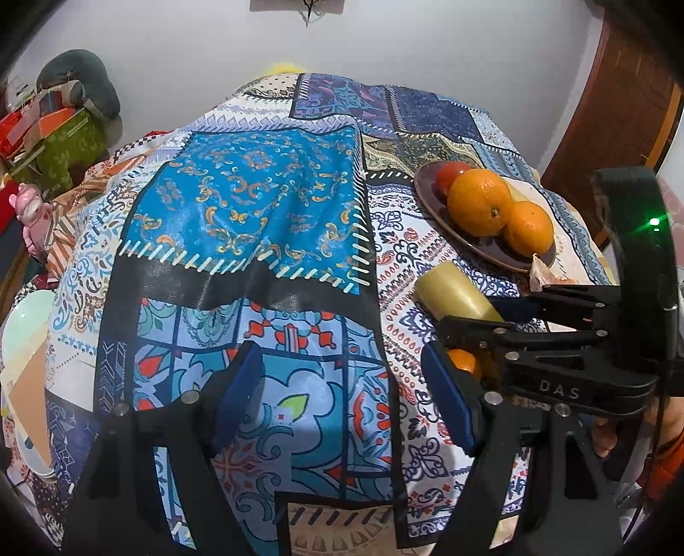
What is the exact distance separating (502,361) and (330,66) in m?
1.354

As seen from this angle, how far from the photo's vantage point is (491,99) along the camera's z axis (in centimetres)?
118.0

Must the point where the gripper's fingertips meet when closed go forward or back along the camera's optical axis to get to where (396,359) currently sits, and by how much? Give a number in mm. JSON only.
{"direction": "forward", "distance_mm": 34}

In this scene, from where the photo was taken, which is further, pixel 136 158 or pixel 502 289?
pixel 136 158

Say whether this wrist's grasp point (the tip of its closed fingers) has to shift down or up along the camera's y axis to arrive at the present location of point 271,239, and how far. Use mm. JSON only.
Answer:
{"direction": "up", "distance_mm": 60}

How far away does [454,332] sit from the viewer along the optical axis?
0.507ft

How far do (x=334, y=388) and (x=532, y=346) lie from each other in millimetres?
110

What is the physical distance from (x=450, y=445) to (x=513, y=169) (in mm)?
543

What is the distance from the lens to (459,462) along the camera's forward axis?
0.116 metres

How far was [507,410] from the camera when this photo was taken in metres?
0.062

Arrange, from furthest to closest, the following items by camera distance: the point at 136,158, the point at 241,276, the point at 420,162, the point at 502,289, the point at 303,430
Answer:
1. the point at 136,158
2. the point at 420,162
3. the point at 502,289
4. the point at 241,276
5. the point at 303,430

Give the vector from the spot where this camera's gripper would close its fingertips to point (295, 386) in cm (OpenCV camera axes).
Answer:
(-2.6, 2.7, 0.7)

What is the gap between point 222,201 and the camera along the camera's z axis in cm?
19.4

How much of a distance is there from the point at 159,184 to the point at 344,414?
0.229 meters

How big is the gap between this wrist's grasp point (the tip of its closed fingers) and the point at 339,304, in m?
0.048

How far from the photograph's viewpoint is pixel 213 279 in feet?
0.574

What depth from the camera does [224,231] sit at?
18.7cm

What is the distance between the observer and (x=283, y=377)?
136 mm

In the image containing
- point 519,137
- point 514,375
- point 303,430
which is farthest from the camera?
point 519,137

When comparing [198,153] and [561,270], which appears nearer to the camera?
[198,153]

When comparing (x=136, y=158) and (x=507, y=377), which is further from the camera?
(x=136, y=158)

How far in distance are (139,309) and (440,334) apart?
0.212 m

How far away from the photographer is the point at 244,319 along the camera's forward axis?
138 millimetres

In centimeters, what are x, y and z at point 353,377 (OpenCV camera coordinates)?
(0.6, 5.7, 14.1)

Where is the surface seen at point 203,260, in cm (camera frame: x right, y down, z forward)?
(-10.3, -1.1, 17.6)

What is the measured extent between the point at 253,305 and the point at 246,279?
0.064ft

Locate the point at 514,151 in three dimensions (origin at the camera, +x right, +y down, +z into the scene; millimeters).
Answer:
(401, -291, 468)
